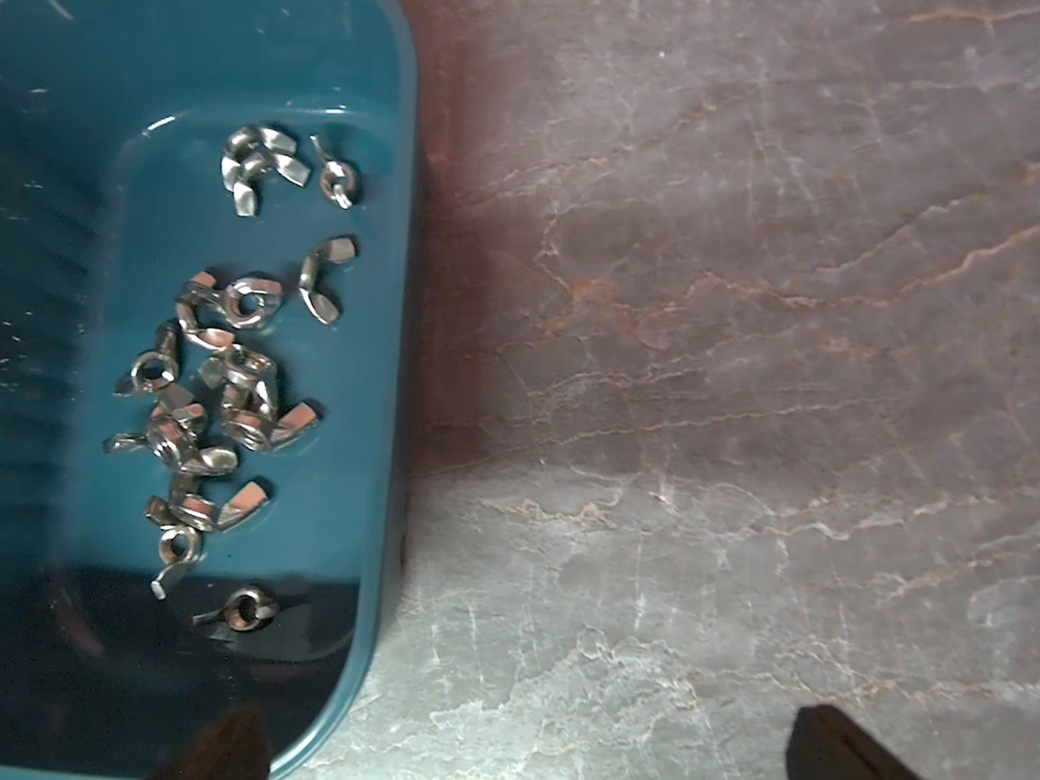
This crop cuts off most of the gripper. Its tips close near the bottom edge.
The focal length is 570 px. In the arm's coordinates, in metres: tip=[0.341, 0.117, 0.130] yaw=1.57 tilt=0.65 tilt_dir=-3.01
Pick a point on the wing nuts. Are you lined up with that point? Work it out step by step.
Wing nuts: at (247, 428)
Going straight down, the gripper lands at: (553, 628)
Error right in the picture ≈ -0.117 m
Error up in the picture ≈ 0.069 m
Picture right, in the arm's axes = (cos(yaw), sin(yaw)) = (cos(1.57), sin(1.57)) = (0.001, 1.000)
Picture up, in the arm's axes = (-sin(yaw), cos(yaw)) = (-1.000, 0.001)
Move = error right × picture right + error up × picture up = -0.117 × (0.001, 1.000) + 0.069 × (-1.000, 0.001) = (-0.069, -0.117) m
Goal = tip + move = (0.341, 0.117) + (-0.069, -0.117) = (0.272, 0.000) m
Length of the move = √((-0.069)² + (-0.117)²) = 0.136 m
Lined up (within 0.02 m)? 0.136 ≥ 0.02, so no
